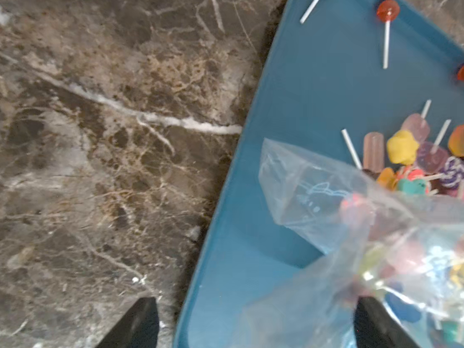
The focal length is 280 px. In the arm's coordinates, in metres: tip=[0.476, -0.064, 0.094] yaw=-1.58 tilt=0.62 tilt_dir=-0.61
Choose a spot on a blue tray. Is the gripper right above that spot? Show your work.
Blue tray: pixel (327, 88)
Going straight down, the gripper lands at: (209, 252)
Offset right in the picture ≈ 0.081 m
Offset up in the picture ≈ 0.095 m
Picture right, in the arm's axes = (cos(yaw), sin(yaw)) = (cos(-1.58), sin(-1.58)) = (-0.009, -1.000)
Picture up, in the arm's axes = (-sin(yaw), cos(yaw)) = (1.000, -0.009)
Move = offset right × picture right + offset up × picture up = 0.081 × (-0.009, -1.000) + 0.095 × (1.000, -0.009) = (0.094, -0.082) m
Target = tip + move = (0.476, -0.064) + (0.094, -0.082) = (0.570, -0.146) m
Length of the move = √(0.094² + (-0.082)²) = 0.125 m
Lined up (within 0.02 m)? 0.125 ≥ 0.02, so no
